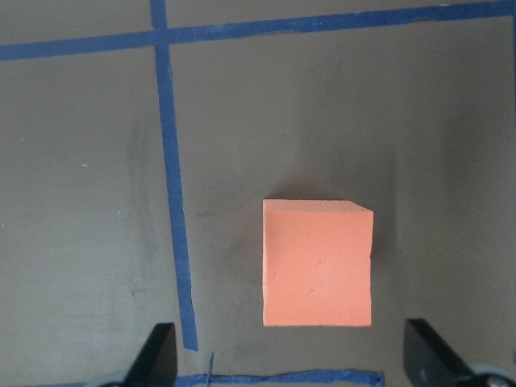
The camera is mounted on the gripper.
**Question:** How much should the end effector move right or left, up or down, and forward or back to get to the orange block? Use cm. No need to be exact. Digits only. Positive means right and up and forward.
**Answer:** 2, 1, 4

